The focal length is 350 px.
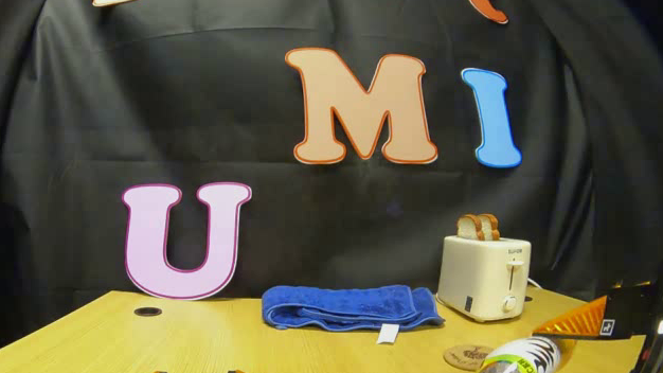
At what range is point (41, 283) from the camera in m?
0.50

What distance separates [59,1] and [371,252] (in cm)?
113.9

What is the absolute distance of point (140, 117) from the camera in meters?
0.69

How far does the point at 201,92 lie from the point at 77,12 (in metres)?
0.50

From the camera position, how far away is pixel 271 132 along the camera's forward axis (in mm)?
732

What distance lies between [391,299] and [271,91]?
0.55 m

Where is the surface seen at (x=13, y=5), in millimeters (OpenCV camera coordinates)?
(-698, -583, 458)

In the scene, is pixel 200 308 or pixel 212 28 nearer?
pixel 200 308

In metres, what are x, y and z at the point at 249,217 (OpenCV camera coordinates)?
(-0.175, 0.076, 0.707)

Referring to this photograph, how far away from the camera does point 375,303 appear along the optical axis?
59.7 cm

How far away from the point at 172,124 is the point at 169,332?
1.709 feet

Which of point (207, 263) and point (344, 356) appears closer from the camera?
point (344, 356)

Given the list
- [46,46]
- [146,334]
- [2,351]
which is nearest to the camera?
[2,351]

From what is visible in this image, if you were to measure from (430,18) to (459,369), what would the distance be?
3.053 feet

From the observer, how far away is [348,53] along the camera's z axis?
30.97 inches

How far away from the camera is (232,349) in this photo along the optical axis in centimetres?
39.7

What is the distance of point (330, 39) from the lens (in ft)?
2.58

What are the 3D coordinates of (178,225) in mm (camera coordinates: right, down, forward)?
(-335, 95, 687)

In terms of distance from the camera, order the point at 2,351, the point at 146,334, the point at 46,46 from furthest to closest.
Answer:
the point at 46,46 > the point at 146,334 > the point at 2,351

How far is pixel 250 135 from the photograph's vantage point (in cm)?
72.6

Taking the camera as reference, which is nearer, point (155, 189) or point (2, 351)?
point (2, 351)

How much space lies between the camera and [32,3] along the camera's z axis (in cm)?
52.9

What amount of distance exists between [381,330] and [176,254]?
474 mm
